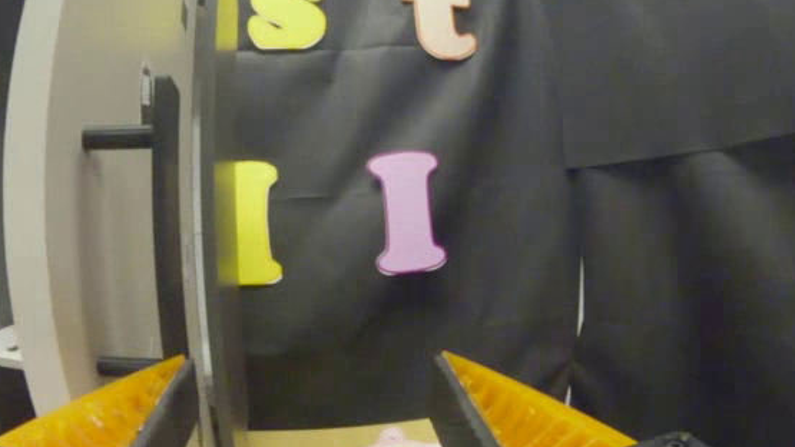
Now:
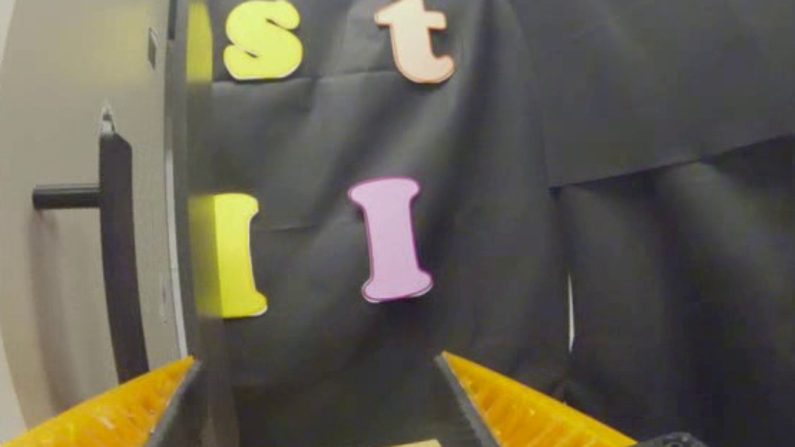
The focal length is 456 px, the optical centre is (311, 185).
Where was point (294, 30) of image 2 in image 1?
[318, 3]
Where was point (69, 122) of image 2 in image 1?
[114, 75]
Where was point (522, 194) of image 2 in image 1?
[538, 174]
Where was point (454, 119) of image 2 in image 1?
[475, 97]
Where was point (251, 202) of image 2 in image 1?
[270, 170]
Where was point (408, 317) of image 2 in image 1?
[421, 292]
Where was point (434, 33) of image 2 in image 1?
[457, 11]
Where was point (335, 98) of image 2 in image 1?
[357, 70]
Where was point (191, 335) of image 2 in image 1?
[209, 302]
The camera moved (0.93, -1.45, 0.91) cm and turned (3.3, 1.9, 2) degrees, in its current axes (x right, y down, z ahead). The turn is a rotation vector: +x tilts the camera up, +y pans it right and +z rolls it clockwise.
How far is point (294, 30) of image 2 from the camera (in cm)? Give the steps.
Match in image 1: (318, 3)
Lens distortion: too large to triangulate
Depth by eye ≈ 103.7 cm
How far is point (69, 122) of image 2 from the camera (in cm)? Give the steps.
Match in image 1: (114, 75)
Lens distortion: too large to triangulate
Depth by eye ≈ 18.4 cm
